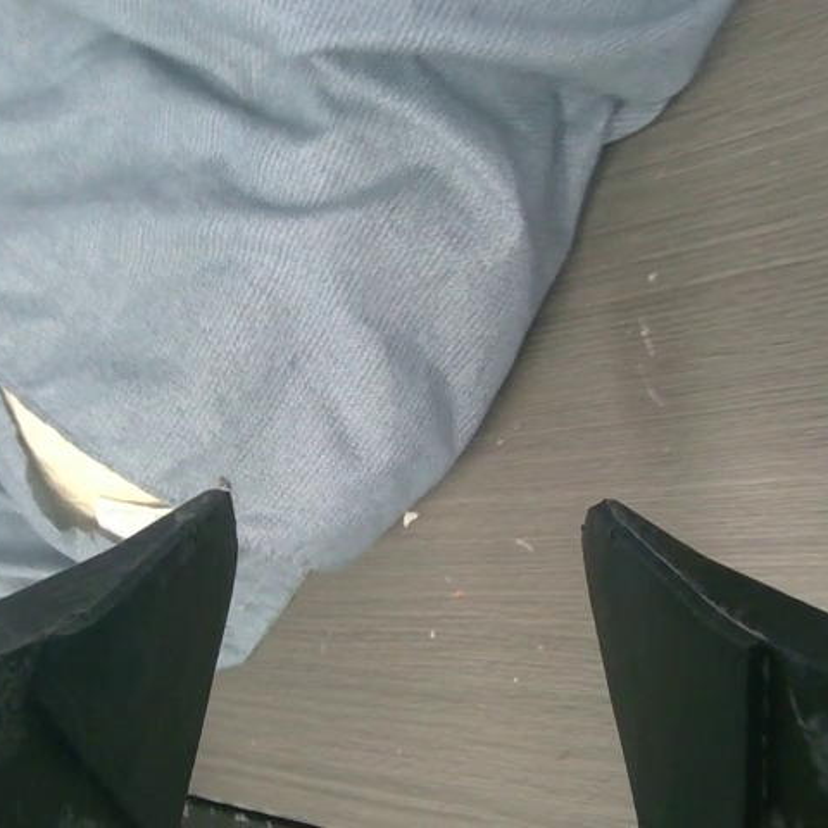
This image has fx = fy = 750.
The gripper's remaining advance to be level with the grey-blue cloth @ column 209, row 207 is 0.18m.
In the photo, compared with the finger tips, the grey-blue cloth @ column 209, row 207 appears higher.
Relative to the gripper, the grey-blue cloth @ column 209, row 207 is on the left.
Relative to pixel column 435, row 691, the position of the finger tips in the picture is higher.
